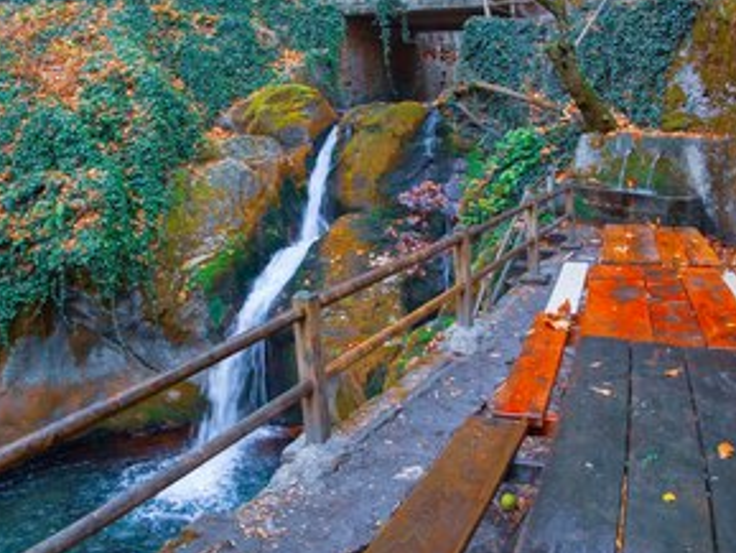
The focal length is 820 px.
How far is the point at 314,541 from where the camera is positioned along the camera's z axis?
3340 millimetres

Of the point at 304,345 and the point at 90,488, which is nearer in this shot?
the point at 304,345

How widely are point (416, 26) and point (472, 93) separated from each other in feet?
21.4

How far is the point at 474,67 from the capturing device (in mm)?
17658

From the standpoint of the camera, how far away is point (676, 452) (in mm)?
2524

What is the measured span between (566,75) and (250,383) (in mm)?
6358

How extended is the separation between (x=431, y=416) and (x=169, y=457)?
809cm

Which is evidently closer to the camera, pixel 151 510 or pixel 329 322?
pixel 151 510

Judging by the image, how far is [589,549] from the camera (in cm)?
199

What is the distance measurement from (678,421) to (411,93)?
21770mm

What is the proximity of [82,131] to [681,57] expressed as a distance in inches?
368

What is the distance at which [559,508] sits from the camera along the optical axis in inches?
86.1

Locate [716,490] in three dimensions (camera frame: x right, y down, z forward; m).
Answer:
(0.95, 0.59, 2.29)

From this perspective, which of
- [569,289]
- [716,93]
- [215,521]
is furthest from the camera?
[716,93]

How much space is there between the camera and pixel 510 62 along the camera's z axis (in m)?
16.7

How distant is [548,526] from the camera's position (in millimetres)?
2093

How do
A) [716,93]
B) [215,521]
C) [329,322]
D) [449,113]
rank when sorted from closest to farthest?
[215,521] < [716,93] < [329,322] < [449,113]

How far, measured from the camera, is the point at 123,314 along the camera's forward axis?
12779 mm

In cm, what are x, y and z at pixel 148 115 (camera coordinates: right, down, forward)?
(-392, -284, 1436)

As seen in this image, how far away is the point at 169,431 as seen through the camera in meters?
12.2

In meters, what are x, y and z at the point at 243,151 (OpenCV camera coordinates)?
(-2.37, -2.32, 15.23)

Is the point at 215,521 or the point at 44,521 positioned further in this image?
the point at 44,521

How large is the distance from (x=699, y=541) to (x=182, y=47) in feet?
55.3
